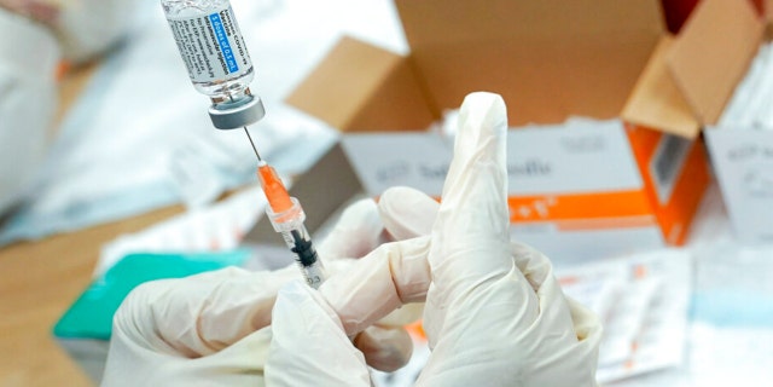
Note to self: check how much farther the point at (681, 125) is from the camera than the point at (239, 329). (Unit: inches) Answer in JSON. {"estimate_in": 4}
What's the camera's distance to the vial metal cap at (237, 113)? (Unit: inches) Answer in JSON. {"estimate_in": 14}
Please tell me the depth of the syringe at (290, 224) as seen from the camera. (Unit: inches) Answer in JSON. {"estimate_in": 15}
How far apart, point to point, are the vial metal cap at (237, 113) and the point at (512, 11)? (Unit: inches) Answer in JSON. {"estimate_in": 8}
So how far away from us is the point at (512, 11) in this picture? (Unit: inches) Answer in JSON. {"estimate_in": 21}
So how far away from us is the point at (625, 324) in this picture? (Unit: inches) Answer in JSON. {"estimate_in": 19}
